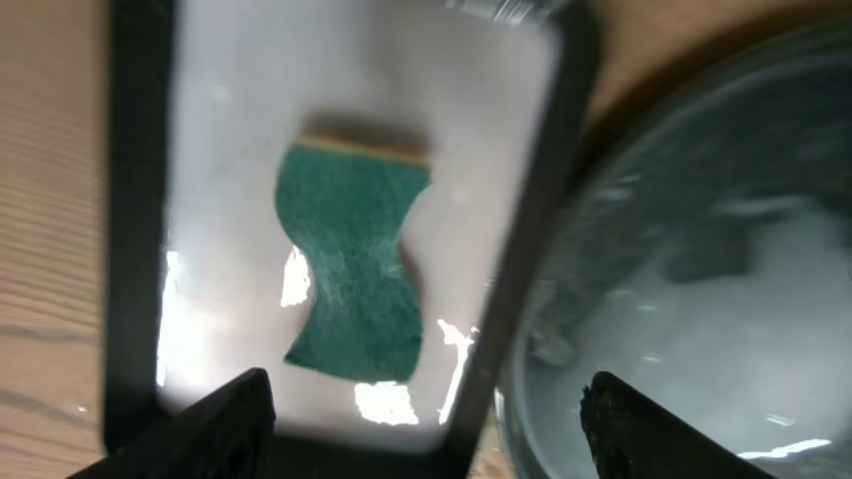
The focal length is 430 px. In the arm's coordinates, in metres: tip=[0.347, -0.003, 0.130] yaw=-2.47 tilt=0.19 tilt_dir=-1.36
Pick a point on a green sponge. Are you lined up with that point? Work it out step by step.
Green sponge: pixel (350, 185)
Going straight down, the gripper lands at: (406, 228)
Offset right in the picture ≈ -0.025 m
Offset up in the picture ≈ 0.028 m
Picture right, in the arm's axes = (cos(yaw), sin(yaw)) = (cos(-2.47), sin(-2.47)) = (-0.783, -0.622)
Picture up, in the arm's axes = (-sin(yaw), cos(yaw)) = (0.622, -0.783)
Move = offset right * picture right + offset up * picture up = -0.025 * (-0.783, -0.622) + 0.028 * (0.622, -0.783) = (0.037, -0.006) m
Target = tip + move = (0.347, -0.003) + (0.037, -0.006) = (0.384, -0.009) m
Length of the move = sqrt(0.037^2 + (-0.006)^2) = 0.037 m
Lined up (within 0.02 m)? 0.037 >= 0.02, so no
